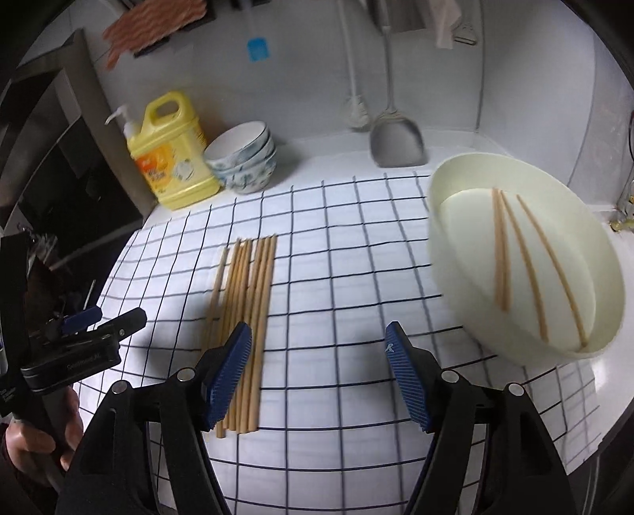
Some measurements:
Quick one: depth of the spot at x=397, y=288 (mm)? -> Around 246 millimeters.
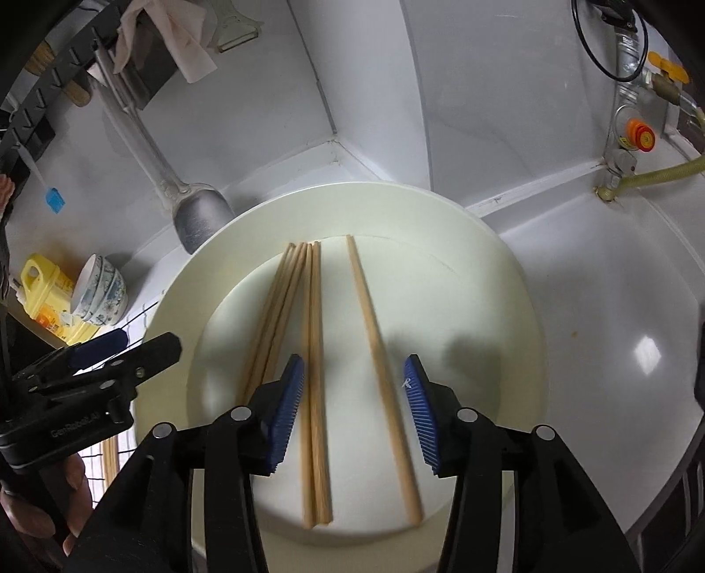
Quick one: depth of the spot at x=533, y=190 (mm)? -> Around 217 millimeters.
